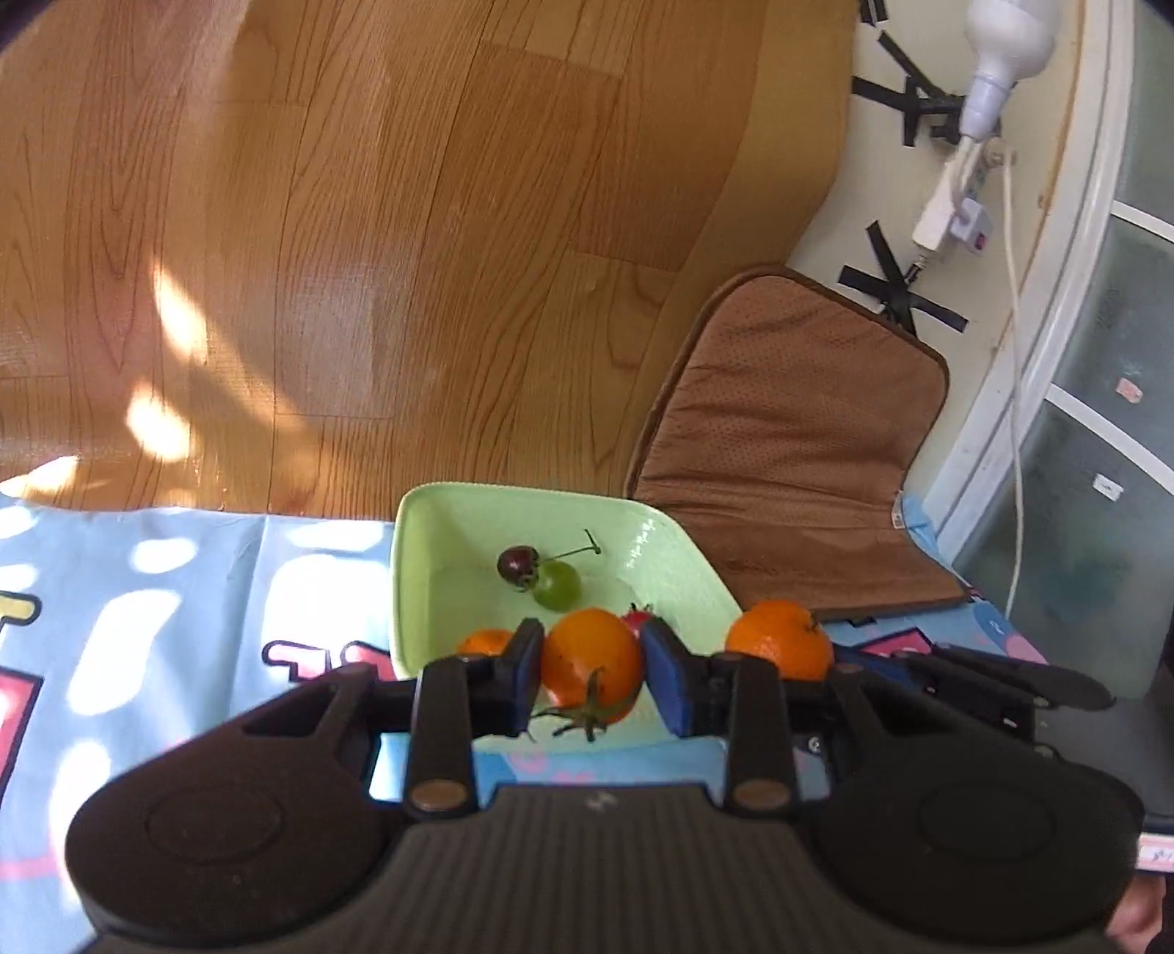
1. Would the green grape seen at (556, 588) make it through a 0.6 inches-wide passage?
no
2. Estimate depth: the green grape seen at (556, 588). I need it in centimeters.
30.6 centimeters or so.
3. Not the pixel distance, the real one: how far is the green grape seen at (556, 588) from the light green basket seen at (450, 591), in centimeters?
They're about 6.3 centimeters apart.
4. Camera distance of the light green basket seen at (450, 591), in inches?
That's 12.2 inches.
